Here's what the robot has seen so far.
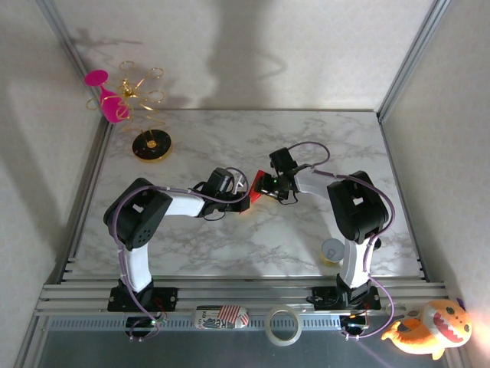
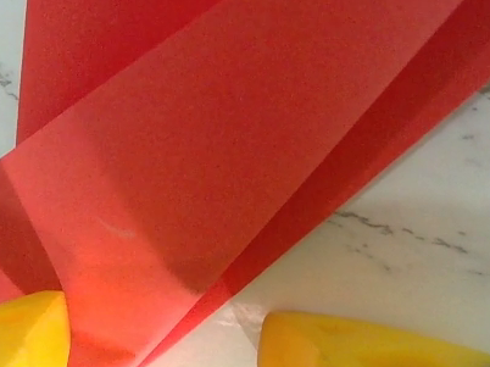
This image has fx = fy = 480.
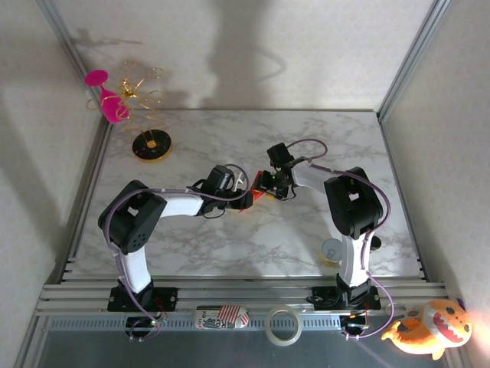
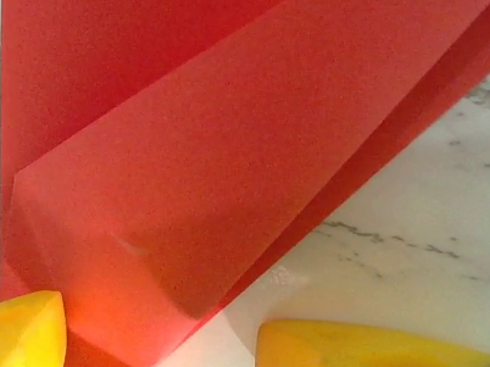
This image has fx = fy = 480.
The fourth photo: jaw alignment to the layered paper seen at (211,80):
0.5 centimeters right and 4.9 centimeters up.
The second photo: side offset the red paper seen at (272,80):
1.4 centimeters right.
